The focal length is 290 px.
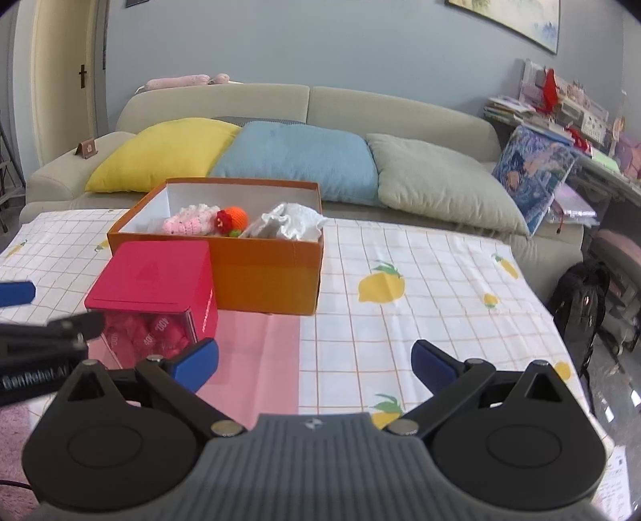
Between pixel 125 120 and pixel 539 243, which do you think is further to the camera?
pixel 125 120

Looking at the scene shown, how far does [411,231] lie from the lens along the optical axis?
0.62 m

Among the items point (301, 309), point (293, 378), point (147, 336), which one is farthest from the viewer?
point (301, 309)

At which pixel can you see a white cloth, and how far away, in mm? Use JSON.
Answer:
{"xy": [293, 223], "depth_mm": 348}

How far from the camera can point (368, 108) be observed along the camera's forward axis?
118.0 cm

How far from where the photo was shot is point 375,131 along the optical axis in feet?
3.93

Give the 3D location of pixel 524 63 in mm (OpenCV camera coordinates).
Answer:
(1167, -1159, 1066)

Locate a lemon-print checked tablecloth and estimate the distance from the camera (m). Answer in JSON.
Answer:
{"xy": [401, 321], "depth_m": 0.417}

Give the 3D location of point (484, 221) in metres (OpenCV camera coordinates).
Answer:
(0.424, -0.124, 0.666)

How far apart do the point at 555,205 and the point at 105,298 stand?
111.4 cm

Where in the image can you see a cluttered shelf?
[569,104]

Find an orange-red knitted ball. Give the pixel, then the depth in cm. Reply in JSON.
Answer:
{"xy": [235, 217], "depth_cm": 42.5}

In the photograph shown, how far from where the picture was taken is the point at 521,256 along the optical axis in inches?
29.23

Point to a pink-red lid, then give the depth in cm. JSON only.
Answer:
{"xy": [150, 275], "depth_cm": 27.1}

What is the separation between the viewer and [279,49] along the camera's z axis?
3.792ft

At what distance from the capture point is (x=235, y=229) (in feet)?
1.40

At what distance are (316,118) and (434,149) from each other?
0.57 meters

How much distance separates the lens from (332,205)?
0.71 metres

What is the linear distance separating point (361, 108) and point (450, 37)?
2.218 feet

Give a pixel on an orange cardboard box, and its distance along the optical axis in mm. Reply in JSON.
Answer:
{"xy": [265, 277], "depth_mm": 369}

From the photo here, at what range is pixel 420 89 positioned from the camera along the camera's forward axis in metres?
1.25

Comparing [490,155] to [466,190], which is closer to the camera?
[466,190]

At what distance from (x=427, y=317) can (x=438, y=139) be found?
110.0cm
